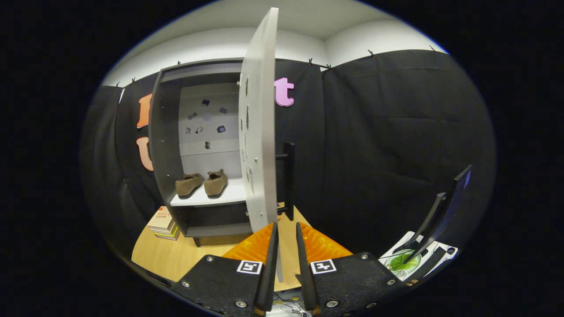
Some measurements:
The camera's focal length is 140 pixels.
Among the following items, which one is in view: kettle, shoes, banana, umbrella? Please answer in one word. Shoes
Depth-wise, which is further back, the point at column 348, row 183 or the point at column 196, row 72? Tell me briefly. The point at column 348, row 183, I'd say.
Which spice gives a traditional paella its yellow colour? Saffron
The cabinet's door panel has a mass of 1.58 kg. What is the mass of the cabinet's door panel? 1.58 kg
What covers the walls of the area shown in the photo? The walls are largely covered with black fabric curtains.
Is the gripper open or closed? It is partly open.
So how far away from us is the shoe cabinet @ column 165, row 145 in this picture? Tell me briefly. 41.7 centimeters.
